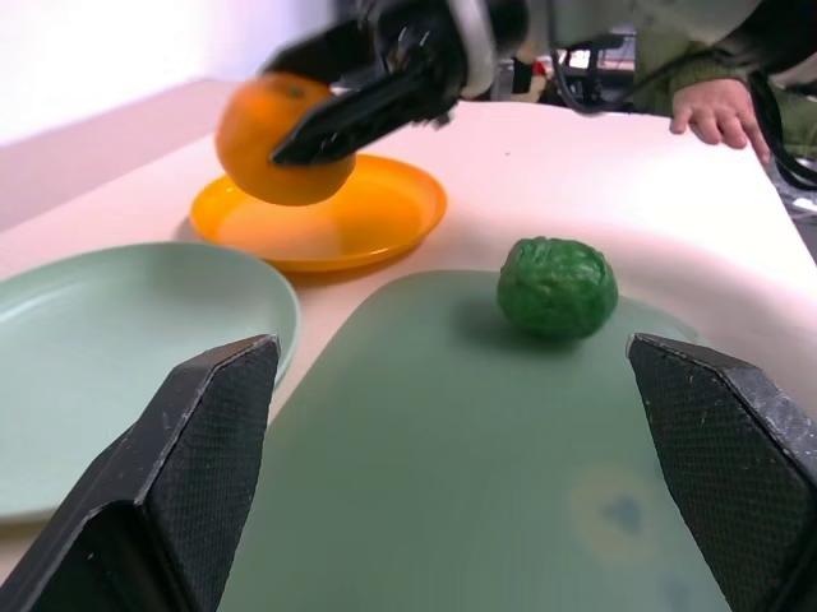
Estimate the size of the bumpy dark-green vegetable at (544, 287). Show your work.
True size ≈ 6.5 cm
Edges: (498, 283), (617, 295)
Size in the image = √((617 − 498)² + (295 − 283)²) = 120 px
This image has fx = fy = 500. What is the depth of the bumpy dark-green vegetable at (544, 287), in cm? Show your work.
Depth = focal length × true size / size in the image = 500 × 6.5 / 120 = 27.1 cm
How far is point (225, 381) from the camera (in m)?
0.077
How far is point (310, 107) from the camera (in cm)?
24.5
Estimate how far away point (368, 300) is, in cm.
32.3
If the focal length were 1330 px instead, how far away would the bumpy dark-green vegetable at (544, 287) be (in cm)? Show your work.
Depth = focal length × true size / size in the image = 1330 × 6.5 / 120 = 72.0 cm
